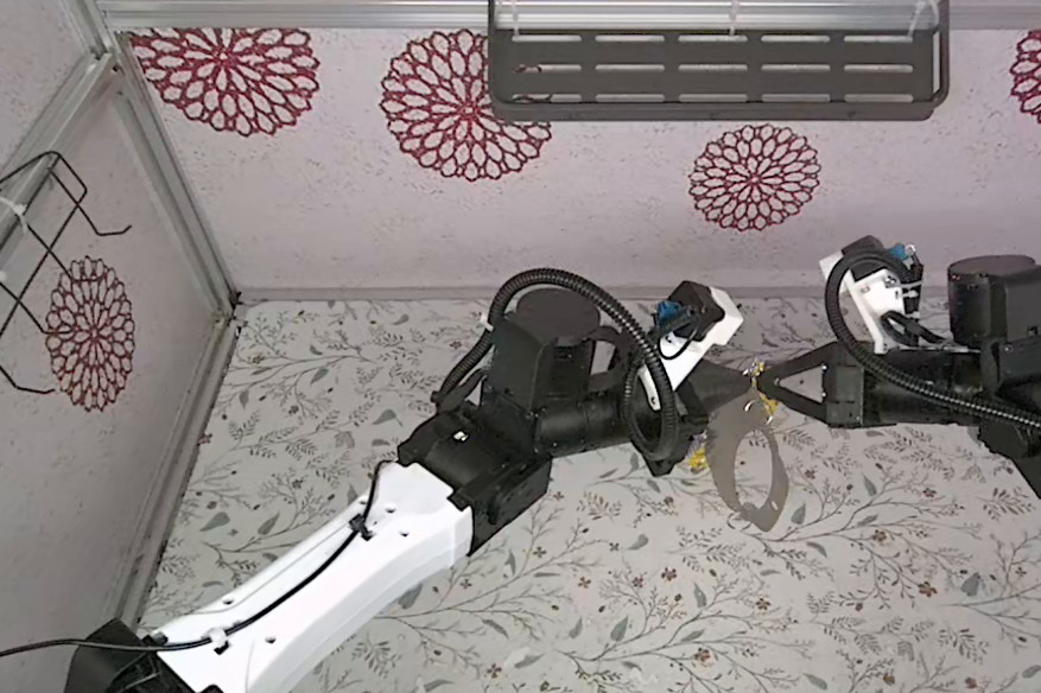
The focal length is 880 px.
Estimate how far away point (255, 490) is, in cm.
103.9
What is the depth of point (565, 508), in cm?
102.7
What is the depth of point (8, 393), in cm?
76.1
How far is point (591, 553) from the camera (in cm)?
99.1
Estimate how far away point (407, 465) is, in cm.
55.3
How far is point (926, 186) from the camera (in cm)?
115.8
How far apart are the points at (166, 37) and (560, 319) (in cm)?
70.0
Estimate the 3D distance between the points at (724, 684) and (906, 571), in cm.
24.6
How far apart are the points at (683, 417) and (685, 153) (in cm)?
58.5
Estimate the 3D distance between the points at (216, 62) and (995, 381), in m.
0.90
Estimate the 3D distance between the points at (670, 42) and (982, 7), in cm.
33.2
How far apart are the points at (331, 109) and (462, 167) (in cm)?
16.9
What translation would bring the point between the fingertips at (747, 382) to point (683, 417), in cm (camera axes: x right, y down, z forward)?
-5.9, 2.4, -8.4
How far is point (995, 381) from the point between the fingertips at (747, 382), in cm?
19.3
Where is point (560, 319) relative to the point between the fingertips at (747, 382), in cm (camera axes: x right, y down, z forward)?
-14.4, -4.1, -14.1
